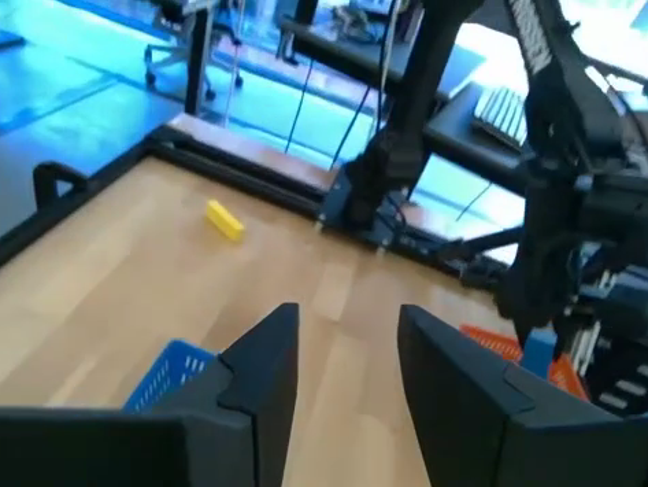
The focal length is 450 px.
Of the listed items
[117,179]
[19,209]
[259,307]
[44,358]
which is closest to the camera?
[44,358]

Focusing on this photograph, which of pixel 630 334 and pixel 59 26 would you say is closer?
pixel 630 334

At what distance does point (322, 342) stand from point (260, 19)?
10.340 ft

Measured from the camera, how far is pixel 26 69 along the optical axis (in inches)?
103.77

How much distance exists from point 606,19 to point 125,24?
11.453 feet

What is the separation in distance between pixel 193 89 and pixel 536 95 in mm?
2216

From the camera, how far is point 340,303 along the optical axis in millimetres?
619

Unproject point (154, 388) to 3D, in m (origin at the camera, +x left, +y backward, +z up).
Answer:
(0.157, -0.401, -0.134)

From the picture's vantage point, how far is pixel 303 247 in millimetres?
688

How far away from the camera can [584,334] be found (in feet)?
1.552

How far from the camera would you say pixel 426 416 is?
8.6cm

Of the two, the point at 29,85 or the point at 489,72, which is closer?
the point at 489,72

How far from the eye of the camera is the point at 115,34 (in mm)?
3431

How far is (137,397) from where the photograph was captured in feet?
1.230

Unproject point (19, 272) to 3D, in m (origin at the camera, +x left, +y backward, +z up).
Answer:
(0.350, -0.493, -0.033)

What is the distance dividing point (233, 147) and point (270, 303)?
14.35 inches

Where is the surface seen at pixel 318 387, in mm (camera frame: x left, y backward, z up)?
(7, -504, -164)

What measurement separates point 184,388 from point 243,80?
11.567ft

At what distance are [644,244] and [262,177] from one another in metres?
0.567

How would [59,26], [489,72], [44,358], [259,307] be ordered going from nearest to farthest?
[44,358] → [259,307] → [489,72] → [59,26]

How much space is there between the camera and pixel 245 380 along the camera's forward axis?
0.217 ft

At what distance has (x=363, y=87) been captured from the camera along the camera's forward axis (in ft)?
3.533

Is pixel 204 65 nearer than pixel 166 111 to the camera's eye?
Yes
